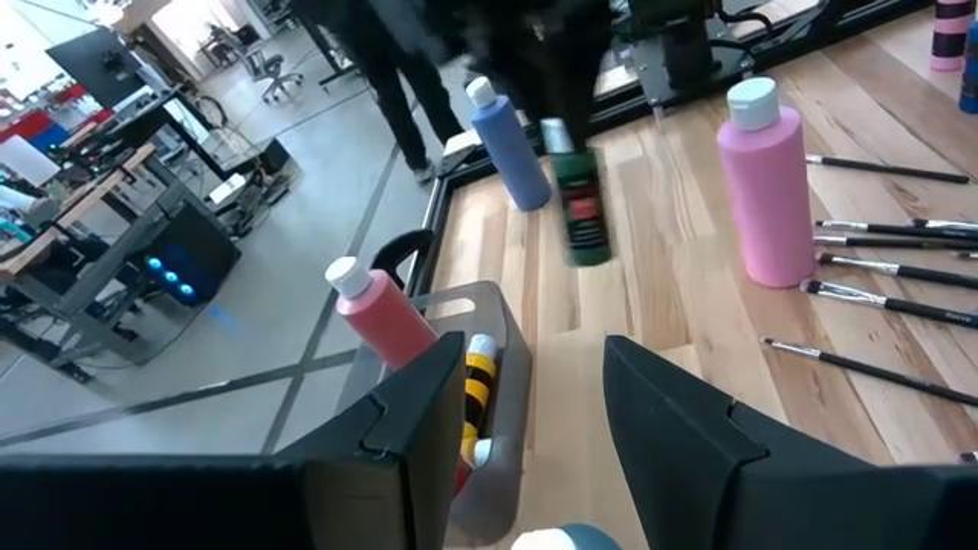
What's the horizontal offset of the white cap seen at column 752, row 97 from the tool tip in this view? Right by 0.148 meters
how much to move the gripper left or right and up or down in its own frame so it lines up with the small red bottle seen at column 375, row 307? Left by 0.104 meters; down by 0.100 meters
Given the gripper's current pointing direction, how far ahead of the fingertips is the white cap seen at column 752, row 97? 0.224 meters
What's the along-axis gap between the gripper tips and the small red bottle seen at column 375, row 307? 0.264 meters
